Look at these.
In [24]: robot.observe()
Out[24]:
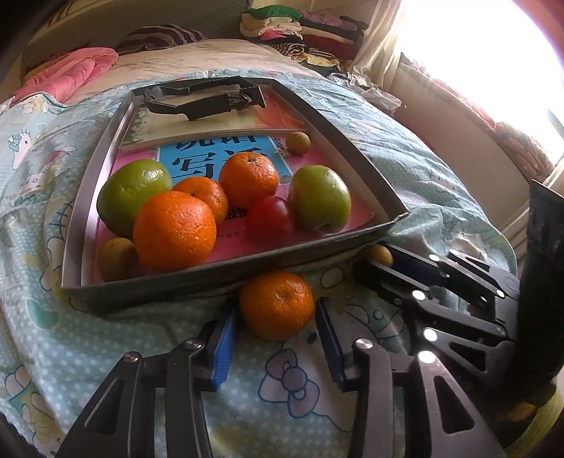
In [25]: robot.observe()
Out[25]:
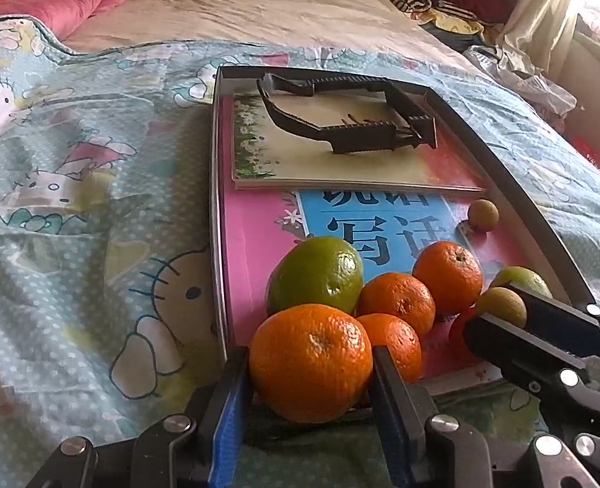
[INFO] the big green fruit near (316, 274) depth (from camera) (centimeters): 14.4
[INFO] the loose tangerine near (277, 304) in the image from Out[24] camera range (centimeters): 9.9
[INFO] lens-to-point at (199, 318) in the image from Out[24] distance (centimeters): 10.6
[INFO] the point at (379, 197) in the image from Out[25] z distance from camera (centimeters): 24.7
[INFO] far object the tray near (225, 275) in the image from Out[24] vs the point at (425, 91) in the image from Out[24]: point at (425, 91) in the image from Out[24]
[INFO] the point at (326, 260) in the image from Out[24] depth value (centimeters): 13.4
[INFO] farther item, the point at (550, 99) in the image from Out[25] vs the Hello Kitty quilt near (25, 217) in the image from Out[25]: point at (550, 99) in the image from Out[25]
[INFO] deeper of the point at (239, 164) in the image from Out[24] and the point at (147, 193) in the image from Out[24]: point at (239, 164) in the image from Out[24]
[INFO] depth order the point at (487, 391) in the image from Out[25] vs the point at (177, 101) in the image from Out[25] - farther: point at (177, 101) in the image from Out[25]
